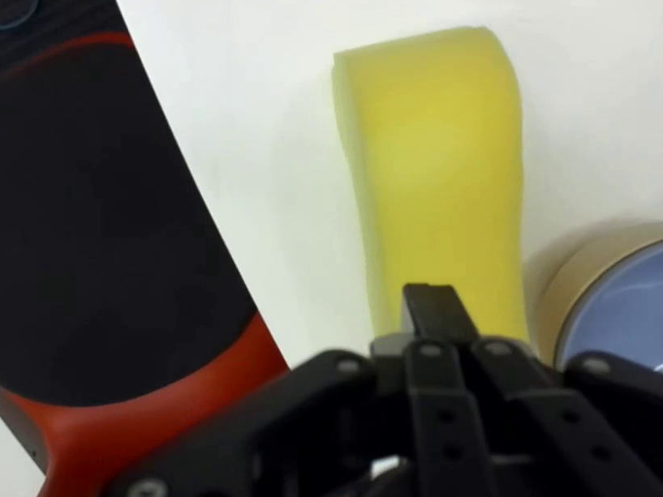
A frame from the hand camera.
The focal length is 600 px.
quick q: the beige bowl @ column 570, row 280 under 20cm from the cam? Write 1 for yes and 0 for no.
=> 0
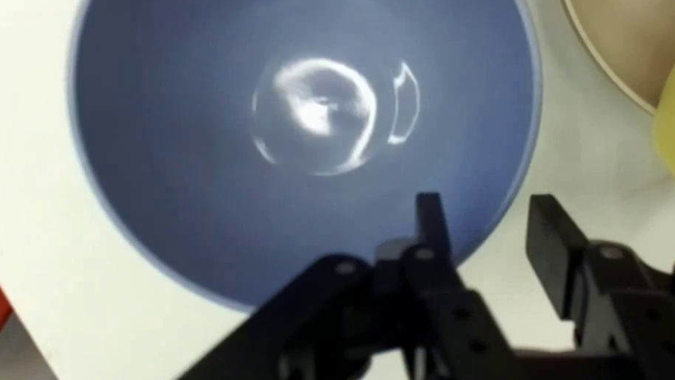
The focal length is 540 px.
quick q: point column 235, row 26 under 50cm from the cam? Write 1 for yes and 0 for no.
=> 1
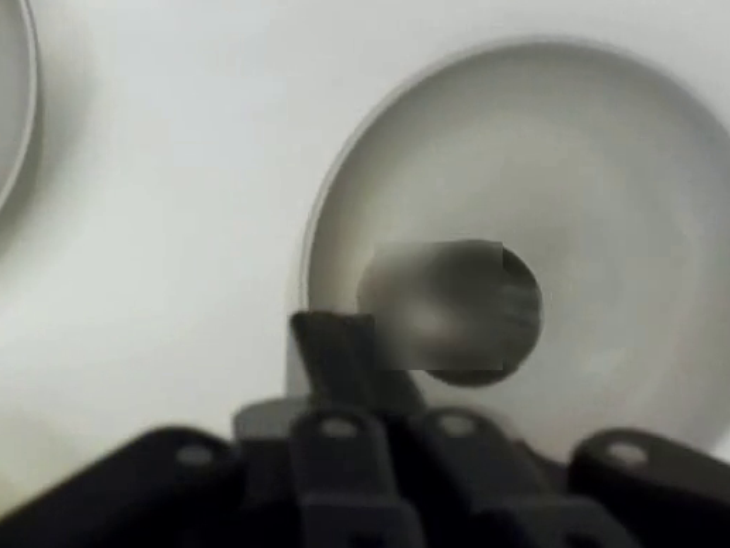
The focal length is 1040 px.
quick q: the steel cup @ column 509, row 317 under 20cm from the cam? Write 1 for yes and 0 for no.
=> 0
